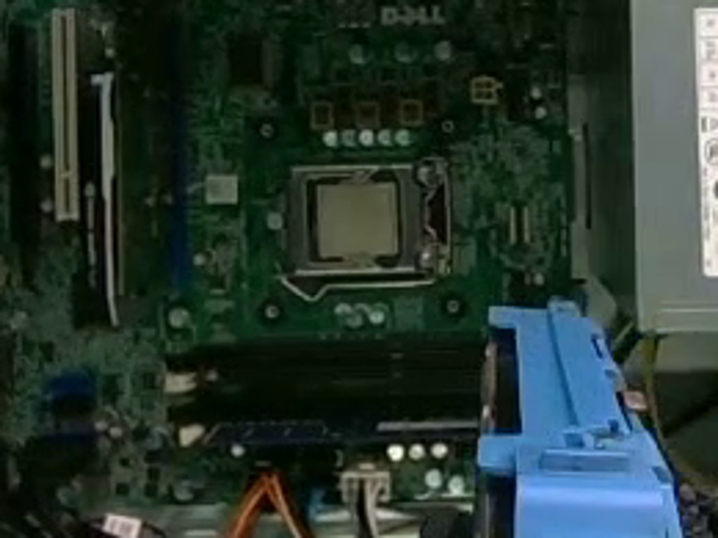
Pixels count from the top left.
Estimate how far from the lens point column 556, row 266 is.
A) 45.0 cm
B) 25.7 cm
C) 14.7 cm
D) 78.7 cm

A

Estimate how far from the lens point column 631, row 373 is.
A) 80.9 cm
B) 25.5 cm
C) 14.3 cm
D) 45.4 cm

D

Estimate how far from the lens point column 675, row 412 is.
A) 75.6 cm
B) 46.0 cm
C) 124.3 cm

B

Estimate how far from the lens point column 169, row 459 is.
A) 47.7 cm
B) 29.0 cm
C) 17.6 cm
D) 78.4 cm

A

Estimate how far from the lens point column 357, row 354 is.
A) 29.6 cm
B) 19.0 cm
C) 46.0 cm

C

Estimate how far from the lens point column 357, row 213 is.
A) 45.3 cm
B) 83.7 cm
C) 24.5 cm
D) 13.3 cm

A

